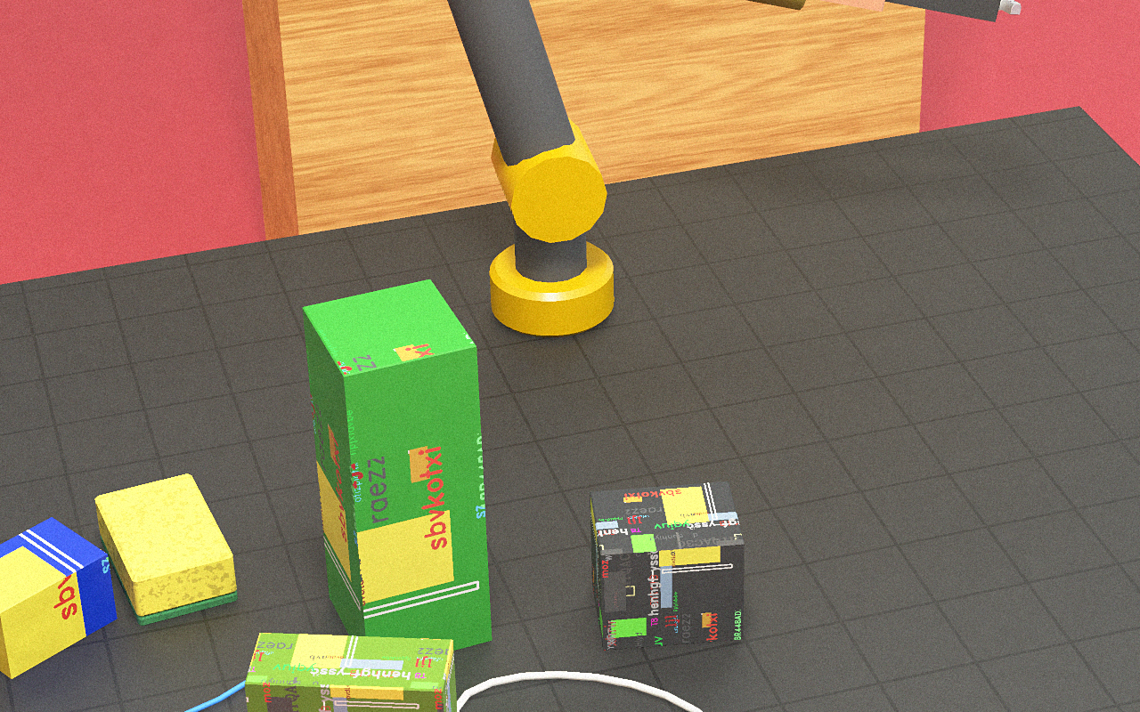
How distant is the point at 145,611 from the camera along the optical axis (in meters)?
1.537

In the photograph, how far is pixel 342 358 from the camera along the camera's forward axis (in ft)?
4.615

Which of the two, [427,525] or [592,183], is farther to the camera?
[592,183]

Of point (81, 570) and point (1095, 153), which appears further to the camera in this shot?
point (1095, 153)

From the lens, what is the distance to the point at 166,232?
10.668 ft

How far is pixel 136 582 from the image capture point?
1.524m

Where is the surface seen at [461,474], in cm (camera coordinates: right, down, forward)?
(-5.9, 6.5, 145.4)

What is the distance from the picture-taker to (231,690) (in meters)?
1.486

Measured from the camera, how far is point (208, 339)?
1803mm

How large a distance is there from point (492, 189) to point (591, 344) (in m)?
1.065

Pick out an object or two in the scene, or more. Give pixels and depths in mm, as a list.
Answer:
- box (400, 465): 1435 mm

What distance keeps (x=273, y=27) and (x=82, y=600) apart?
4.187 feet

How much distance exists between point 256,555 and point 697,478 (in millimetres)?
276

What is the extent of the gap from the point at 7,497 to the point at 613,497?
1.300 ft

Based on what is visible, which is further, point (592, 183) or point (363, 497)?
point (592, 183)

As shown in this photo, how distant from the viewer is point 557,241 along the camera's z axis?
175.9cm

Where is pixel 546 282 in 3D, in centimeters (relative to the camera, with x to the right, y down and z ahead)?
(-1.6, -4.9, 178.7)

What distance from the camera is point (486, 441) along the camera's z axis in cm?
169.2
